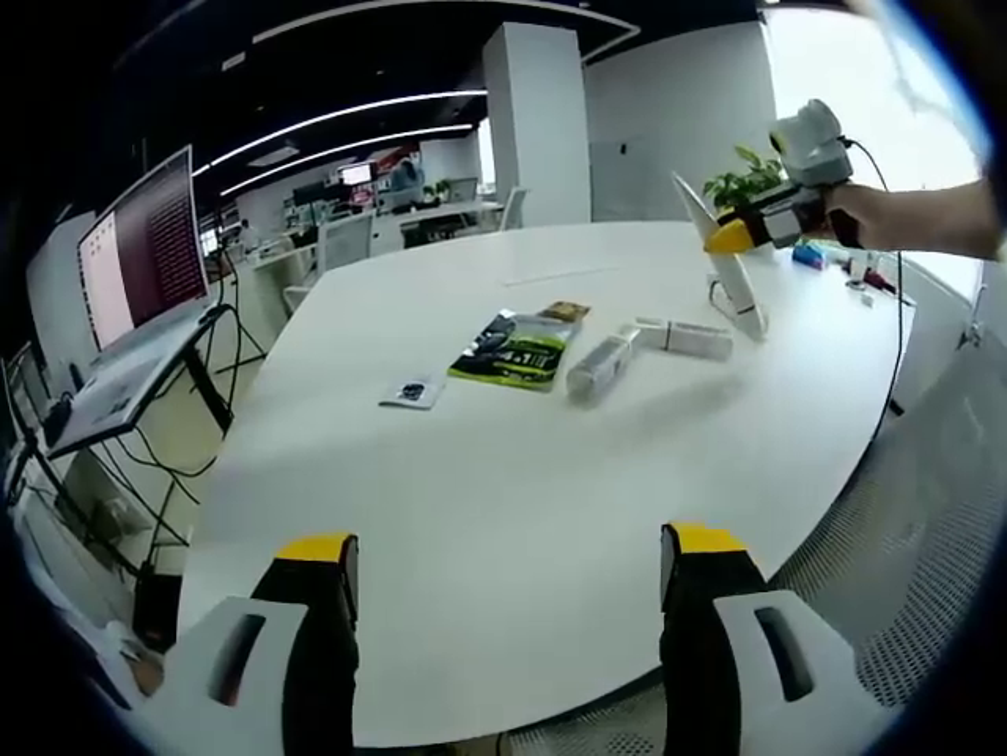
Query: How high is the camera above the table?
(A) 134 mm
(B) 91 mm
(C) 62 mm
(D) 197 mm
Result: D
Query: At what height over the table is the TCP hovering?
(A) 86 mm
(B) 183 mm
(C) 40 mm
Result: A
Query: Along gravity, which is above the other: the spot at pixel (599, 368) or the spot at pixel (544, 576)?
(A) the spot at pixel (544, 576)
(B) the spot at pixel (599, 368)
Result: B
